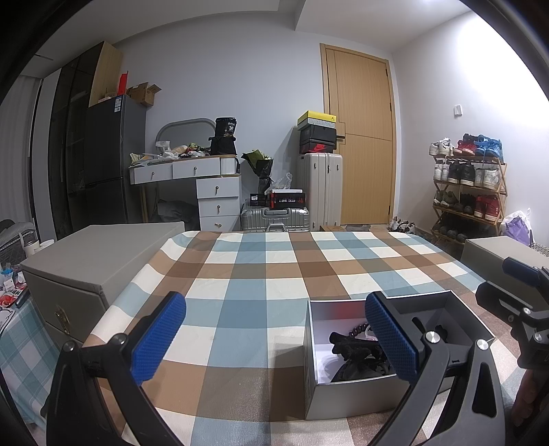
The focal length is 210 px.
Is distance camera to the spot at pixel (120,305) smaller than 0.12 m? (Y/N)

N

If I drew a straight line from the spot at pixel (280,197) to the spot at pixel (95,253), how long would it be (metres)? Leave out the unit.

1.21

Camera distance of the spot at pixel (95,253) (metres)? Leave out the unit.

0.32

